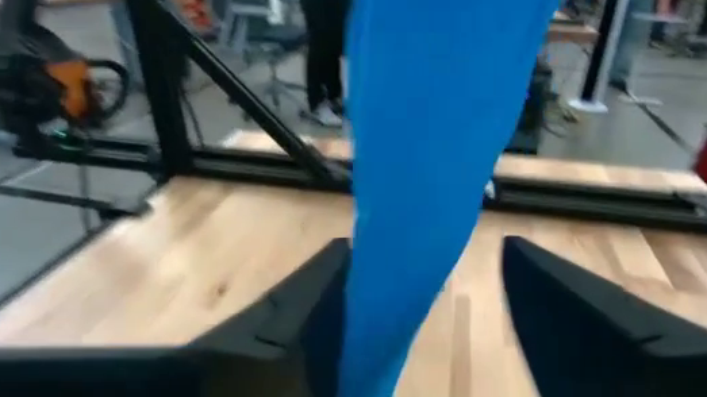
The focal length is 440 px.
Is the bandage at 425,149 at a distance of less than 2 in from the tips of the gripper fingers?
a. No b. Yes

b

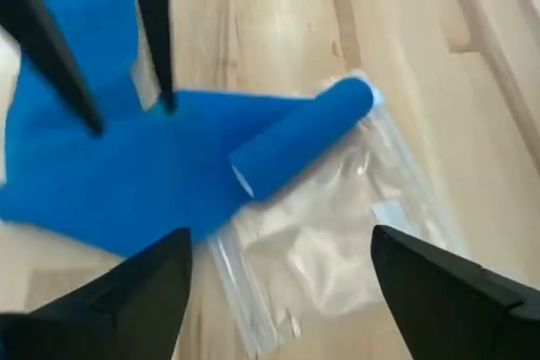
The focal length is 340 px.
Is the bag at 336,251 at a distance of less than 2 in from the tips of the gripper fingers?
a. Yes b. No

b

